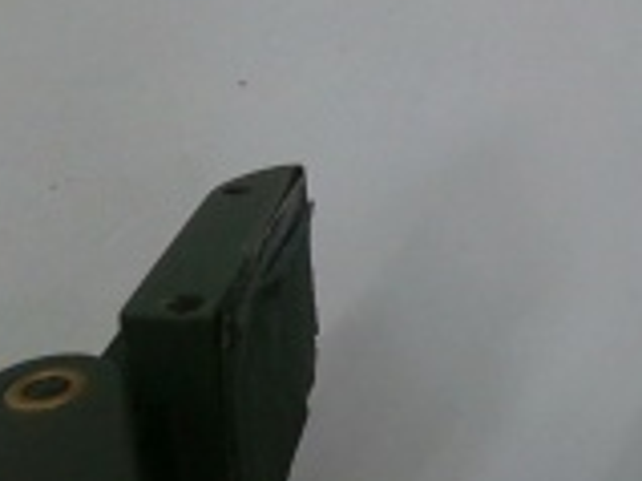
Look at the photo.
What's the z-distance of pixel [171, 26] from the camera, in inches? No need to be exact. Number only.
6
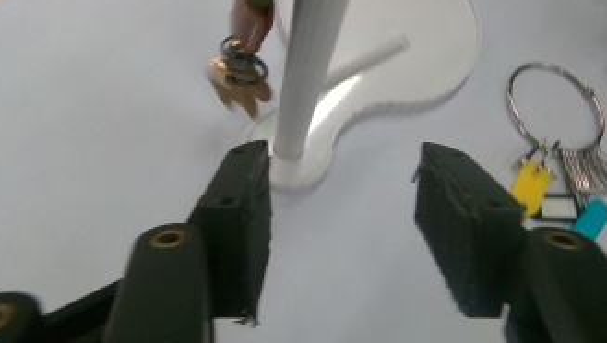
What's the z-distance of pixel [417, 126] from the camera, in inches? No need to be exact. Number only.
12
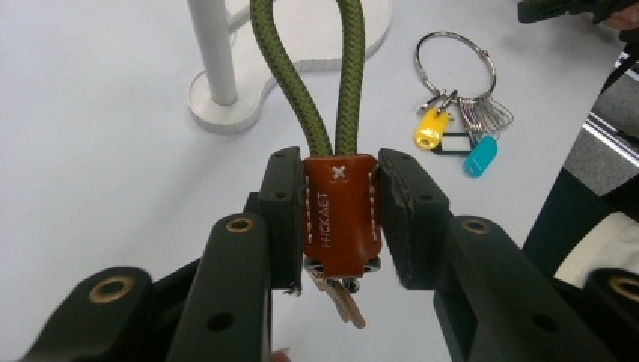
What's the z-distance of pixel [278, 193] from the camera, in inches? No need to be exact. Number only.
3
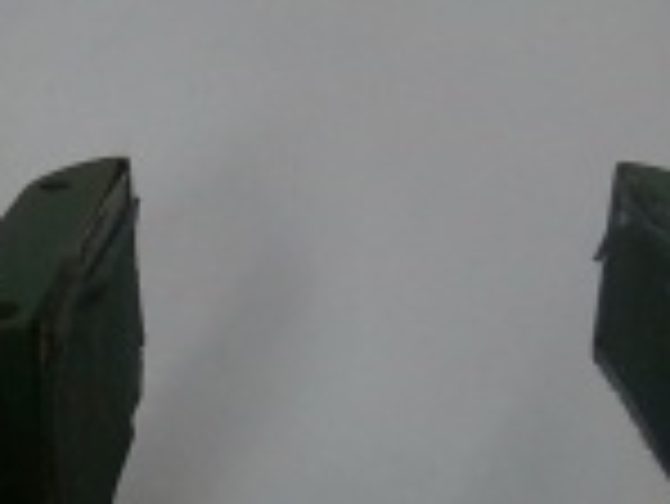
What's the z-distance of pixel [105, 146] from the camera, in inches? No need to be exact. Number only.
6
